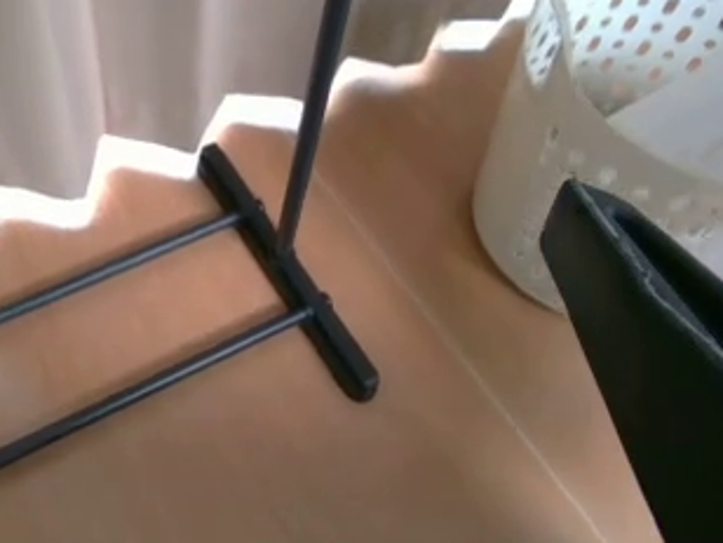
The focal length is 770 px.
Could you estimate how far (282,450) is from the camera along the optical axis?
879mm

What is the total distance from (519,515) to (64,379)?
1.757ft

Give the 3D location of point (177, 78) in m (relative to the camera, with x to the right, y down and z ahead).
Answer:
(-0.230, -0.241, 0.931)

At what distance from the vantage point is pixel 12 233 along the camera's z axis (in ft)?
3.107

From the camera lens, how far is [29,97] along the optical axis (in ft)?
2.590

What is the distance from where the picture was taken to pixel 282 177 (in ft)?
3.577

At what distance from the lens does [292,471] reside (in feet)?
2.848

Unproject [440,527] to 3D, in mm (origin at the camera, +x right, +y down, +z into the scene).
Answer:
(80, 277, 875)

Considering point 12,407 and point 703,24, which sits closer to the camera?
point 12,407

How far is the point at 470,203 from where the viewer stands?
1.133 m

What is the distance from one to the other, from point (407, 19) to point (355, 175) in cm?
24.2

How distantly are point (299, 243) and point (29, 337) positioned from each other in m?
0.370

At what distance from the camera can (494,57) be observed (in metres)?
1.322

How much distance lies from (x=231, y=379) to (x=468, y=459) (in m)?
0.286

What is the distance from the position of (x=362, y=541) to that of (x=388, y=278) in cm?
33.9

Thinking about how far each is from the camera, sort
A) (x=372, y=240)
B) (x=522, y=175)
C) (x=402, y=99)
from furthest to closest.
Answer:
1. (x=402, y=99)
2. (x=372, y=240)
3. (x=522, y=175)

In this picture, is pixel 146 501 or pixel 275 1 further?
pixel 275 1

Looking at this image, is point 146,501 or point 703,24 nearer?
point 146,501

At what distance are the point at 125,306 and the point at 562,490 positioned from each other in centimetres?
55.0

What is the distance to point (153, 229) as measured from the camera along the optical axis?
1.001m

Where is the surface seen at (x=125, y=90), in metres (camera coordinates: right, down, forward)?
(-0.303, -0.234, 0.948)

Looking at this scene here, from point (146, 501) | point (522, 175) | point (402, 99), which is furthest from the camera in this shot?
point (402, 99)

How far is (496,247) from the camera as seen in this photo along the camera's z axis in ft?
3.430
